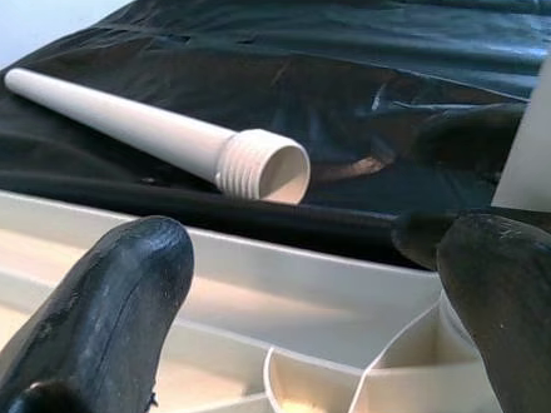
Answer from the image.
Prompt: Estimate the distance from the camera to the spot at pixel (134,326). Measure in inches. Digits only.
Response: 2.8

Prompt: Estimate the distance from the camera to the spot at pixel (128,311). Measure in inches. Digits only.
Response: 2.7

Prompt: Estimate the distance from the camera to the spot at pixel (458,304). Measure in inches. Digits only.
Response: 3.7

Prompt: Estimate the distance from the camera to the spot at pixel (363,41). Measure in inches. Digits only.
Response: 22.1

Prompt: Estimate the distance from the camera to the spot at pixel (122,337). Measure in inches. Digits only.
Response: 2.7

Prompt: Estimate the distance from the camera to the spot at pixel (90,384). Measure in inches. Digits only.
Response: 2.3

